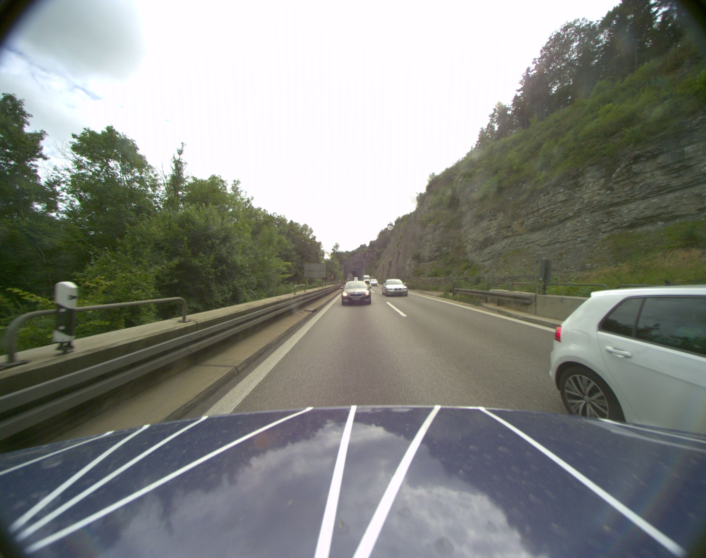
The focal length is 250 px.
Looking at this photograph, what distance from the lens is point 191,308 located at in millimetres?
11423

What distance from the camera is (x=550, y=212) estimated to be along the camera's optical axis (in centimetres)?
2459

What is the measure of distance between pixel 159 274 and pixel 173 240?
2678mm

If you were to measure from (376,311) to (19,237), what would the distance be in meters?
19.5

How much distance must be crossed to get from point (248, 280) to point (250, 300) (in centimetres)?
123

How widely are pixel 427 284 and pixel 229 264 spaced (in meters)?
23.5

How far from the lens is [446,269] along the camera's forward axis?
38.1 meters

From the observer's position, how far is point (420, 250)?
150ft

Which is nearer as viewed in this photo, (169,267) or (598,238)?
(169,267)

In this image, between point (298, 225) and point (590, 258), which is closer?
point (590, 258)

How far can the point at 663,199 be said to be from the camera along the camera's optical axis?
1770 cm

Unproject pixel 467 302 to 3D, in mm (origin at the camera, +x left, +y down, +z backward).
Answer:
(-6716, 1207, -14721)

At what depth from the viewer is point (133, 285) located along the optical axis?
26.9 feet

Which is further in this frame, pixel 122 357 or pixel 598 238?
pixel 598 238

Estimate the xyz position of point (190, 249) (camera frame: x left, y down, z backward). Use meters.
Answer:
(7.74, -1.50, -11.69)

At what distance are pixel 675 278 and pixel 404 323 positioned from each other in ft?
25.8

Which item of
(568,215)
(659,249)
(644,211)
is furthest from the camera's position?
(568,215)

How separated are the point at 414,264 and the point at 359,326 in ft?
126

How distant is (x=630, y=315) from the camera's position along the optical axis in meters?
2.34

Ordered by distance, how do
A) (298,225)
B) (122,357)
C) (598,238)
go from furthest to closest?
(298,225) → (598,238) → (122,357)

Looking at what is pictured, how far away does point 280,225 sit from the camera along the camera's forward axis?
1708 inches

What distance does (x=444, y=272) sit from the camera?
3753 centimetres

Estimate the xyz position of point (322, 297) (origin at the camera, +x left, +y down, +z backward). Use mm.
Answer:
(2386, 1170, -18831)
